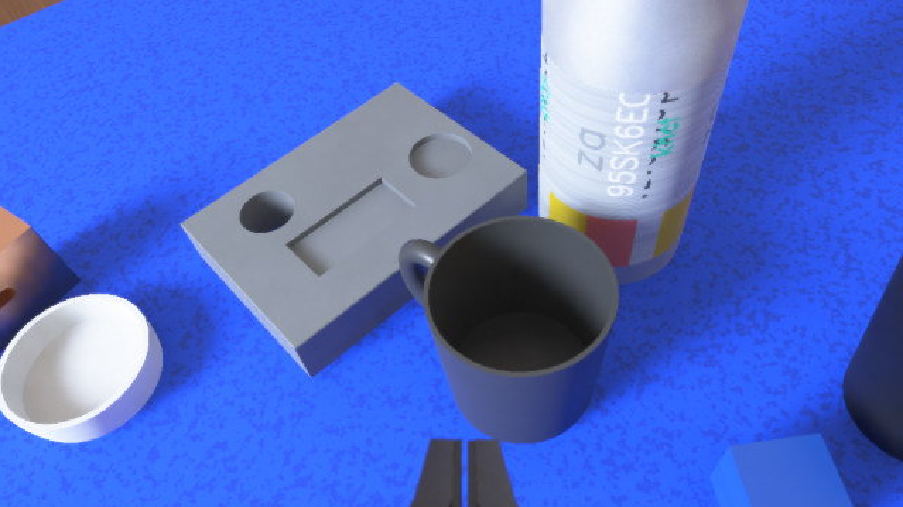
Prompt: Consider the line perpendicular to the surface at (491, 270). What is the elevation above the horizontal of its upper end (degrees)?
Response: Around 3°.

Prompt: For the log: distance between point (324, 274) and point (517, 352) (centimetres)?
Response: Around 9.5 cm.

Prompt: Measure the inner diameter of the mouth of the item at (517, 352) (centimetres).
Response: Around 6.7 cm.

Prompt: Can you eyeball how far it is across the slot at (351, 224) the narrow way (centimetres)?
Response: Around 2.7 cm.

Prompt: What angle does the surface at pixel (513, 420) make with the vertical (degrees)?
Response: Around 3°.

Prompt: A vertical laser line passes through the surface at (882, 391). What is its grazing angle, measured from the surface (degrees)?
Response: Around 7°.

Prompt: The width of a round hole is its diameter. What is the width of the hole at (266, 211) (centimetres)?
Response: Around 2.8 cm.

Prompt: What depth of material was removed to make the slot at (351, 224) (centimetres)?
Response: Around 0.4 cm.

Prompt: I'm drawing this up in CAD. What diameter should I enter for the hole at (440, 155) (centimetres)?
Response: Around 3.2 cm.

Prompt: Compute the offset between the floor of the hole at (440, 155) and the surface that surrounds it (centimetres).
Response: Around 0.4 cm.

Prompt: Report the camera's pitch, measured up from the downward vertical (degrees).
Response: Around 38°.

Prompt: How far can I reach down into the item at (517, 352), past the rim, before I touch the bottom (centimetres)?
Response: Around 6.3 cm.

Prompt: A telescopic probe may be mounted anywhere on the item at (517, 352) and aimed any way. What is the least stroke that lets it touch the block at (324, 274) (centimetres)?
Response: Around 0.7 cm.

